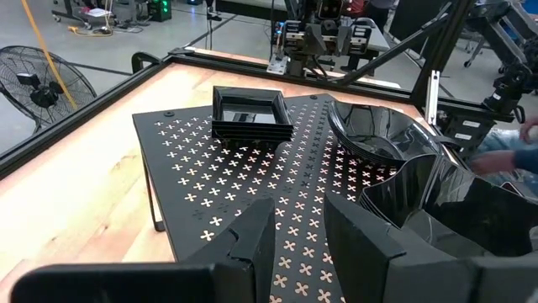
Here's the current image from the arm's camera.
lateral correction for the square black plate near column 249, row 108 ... left
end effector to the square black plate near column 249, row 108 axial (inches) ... 6
